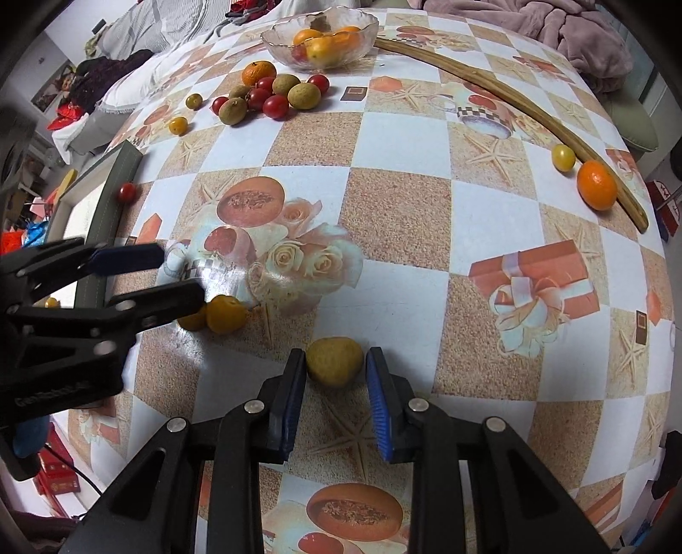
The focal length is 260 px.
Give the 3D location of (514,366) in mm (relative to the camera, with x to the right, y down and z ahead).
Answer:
(96, 41, 112)

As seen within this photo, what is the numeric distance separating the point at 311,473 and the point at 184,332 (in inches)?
4.61

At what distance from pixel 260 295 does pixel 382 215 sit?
0.085 m

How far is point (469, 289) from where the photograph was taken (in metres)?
0.126

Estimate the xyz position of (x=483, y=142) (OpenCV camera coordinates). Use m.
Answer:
(0.110, -0.110, 0.148)

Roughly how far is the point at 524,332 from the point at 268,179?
189 millimetres

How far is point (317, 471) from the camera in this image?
116 mm

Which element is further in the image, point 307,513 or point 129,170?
point 129,170

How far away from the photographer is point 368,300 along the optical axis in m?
0.135

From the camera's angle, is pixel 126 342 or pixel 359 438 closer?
pixel 126 342

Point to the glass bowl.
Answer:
(320, 38)

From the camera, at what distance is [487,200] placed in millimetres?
137

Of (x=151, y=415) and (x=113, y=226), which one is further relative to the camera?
(x=113, y=226)

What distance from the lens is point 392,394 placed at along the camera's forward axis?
0.081 m

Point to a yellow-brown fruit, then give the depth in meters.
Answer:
(335,360), 0.108 meters

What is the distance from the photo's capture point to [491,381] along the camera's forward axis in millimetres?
112

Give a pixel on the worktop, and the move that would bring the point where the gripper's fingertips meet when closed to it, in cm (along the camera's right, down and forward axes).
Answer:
(426, 213), offset (5.2, -8.1, 1.2)

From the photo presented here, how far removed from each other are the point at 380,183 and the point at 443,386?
4.82 inches

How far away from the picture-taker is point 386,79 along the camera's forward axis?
0.182 m

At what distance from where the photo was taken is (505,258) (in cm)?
12.7
